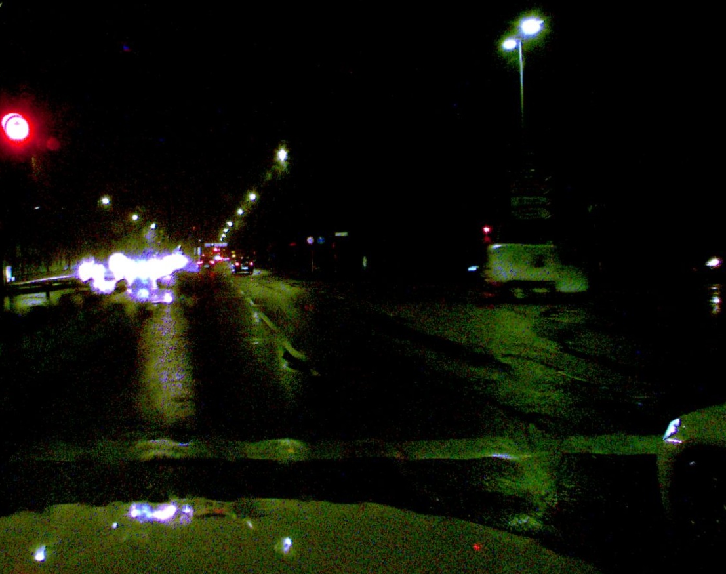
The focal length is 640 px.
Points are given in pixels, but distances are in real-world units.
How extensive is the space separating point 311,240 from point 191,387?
4621cm

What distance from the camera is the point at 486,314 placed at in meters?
16.9

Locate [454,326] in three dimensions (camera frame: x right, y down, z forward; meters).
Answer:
(1.82, 0.81, 14.38)

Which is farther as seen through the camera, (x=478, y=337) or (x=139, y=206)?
(x=139, y=206)

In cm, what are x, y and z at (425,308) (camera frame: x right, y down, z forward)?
(160, 57, 1852)

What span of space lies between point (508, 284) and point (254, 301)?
7.85 m

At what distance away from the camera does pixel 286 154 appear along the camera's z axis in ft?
191

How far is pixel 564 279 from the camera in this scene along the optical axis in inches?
840

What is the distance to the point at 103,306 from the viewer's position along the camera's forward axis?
15.2m

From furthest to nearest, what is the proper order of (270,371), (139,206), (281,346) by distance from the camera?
(139,206) → (281,346) → (270,371)

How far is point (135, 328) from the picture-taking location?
44.1 feet

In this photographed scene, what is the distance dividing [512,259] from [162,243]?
86.0ft

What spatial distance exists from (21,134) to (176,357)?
13.2ft

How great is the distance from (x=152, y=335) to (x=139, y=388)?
16.7ft

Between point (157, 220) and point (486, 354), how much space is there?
110ft

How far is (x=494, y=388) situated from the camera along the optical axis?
317 inches

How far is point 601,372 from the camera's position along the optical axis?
30.1 feet

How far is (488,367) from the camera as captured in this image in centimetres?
938

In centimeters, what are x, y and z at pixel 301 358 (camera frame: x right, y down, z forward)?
(-96, 108, 984)

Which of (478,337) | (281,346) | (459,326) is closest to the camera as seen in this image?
(281,346)

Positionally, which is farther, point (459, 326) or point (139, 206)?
point (139, 206)

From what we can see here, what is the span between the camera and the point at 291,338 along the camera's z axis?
39.6 feet
